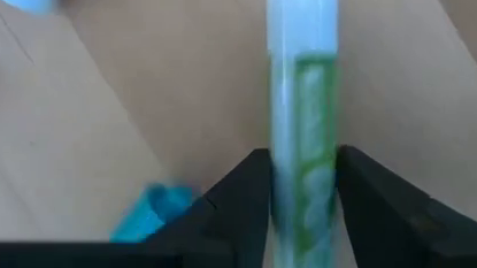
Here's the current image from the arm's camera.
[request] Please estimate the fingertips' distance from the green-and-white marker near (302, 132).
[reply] 0.9 inches
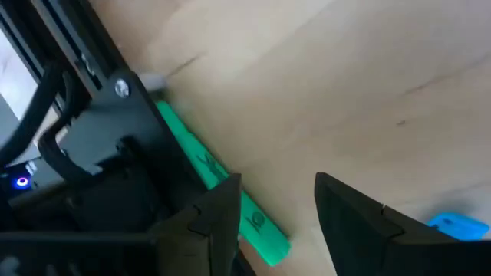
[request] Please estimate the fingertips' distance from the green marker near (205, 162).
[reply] 2.3 inches
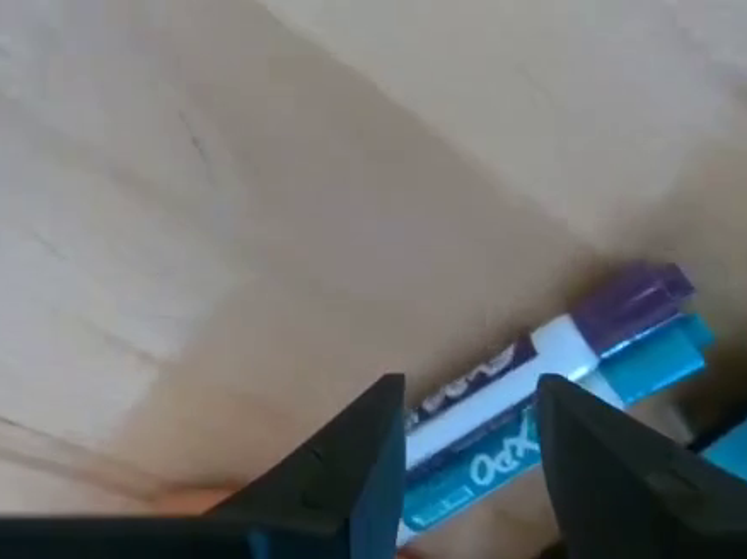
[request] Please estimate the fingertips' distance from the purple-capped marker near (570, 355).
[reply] 1.8 inches
